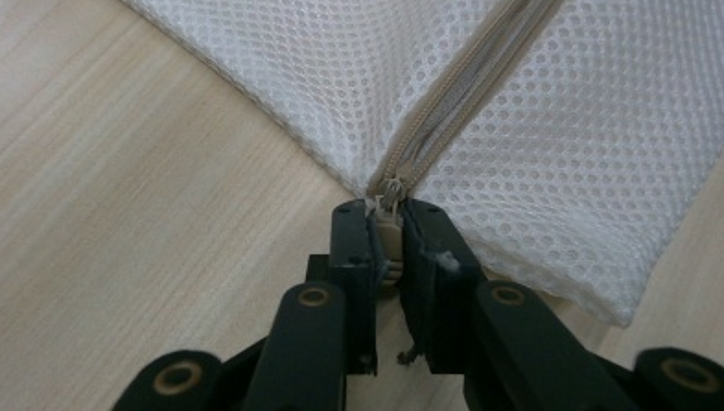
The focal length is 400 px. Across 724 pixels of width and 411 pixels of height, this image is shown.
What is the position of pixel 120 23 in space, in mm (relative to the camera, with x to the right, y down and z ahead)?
(-89, -67, 143)

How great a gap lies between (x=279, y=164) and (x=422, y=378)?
8.2cm

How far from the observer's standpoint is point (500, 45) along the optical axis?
10.1cm

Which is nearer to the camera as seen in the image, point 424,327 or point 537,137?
point 424,327

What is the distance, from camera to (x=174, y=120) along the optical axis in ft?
0.45

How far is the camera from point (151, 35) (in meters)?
0.14

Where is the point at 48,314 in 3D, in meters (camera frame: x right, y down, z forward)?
(-0.093, 0.032, 0.115)

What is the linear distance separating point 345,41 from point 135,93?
7.6 cm

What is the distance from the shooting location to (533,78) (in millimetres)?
104

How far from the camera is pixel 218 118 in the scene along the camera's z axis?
138mm

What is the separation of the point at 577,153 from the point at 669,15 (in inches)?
2.48

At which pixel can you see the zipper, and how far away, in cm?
(461, 94), 10.3 cm

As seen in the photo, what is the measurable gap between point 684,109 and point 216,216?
15.0 cm

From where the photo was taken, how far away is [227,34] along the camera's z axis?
13.8 centimetres

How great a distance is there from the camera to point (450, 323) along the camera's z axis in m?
0.07

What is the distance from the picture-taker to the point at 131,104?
0.443 ft

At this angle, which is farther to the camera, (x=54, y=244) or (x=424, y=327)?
(x=54, y=244)
